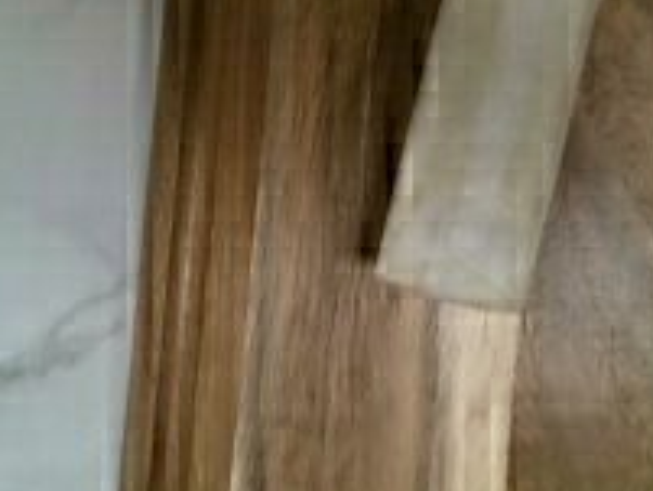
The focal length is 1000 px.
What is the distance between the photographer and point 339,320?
0.782 feet

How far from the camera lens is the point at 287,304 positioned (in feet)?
0.788

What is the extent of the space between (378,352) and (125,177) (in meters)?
0.080

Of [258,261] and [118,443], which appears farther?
[118,443]

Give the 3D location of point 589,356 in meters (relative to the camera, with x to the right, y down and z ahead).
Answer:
(0.061, 0.025, 0.231)

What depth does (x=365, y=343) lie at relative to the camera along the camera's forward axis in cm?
23.8

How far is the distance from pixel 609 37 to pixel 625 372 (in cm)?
7.7

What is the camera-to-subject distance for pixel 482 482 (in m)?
0.236

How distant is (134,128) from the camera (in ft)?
0.848

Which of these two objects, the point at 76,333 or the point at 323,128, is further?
the point at 76,333

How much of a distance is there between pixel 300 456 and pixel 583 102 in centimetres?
10.6

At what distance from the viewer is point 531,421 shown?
233 millimetres

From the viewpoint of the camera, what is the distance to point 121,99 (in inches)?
10.18

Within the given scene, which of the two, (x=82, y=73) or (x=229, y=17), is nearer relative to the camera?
(x=229, y=17)

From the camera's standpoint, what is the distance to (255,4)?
238 millimetres

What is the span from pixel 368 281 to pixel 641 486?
0.255 feet

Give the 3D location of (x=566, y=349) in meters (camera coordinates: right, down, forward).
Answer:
(0.055, 0.024, 0.231)

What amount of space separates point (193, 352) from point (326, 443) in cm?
3.9

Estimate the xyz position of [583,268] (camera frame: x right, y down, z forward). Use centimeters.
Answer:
(5.9, 0.5, 23.0)

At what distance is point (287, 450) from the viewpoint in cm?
24.2
